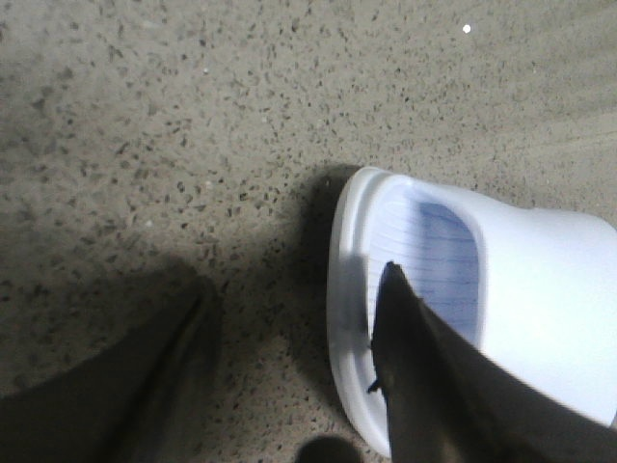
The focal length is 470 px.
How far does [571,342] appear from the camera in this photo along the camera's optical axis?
16.7cm

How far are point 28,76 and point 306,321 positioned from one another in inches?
4.11

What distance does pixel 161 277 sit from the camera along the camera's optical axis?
126 millimetres

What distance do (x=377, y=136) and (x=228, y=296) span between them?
0.302 ft

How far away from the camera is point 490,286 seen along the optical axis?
15.3cm

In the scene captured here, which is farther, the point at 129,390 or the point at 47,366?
the point at 47,366

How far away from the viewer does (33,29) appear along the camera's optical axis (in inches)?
4.44

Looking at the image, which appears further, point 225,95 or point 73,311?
point 225,95

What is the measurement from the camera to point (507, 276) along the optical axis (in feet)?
0.513

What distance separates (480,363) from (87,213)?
0.094 metres

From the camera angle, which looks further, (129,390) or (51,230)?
(51,230)

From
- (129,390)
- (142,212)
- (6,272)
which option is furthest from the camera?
(142,212)

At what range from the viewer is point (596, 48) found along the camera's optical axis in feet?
1.245

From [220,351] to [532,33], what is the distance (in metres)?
0.281

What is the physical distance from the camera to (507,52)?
27.5 cm

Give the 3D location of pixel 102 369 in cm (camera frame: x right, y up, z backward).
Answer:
(-3.3, -2.5, -7.5)

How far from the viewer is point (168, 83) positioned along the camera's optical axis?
134 millimetres

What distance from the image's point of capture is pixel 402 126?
0.666 ft

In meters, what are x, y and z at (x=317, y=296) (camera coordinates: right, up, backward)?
(0.003, -0.030, -0.162)

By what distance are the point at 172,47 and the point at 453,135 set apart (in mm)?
143

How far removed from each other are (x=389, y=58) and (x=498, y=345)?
122 millimetres

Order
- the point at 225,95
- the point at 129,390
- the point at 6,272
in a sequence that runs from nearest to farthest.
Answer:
the point at 129,390 < the point at 6,272 < the point at 225,95

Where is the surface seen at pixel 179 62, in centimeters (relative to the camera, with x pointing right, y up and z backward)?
(-3.7, 4.3, -13.7)
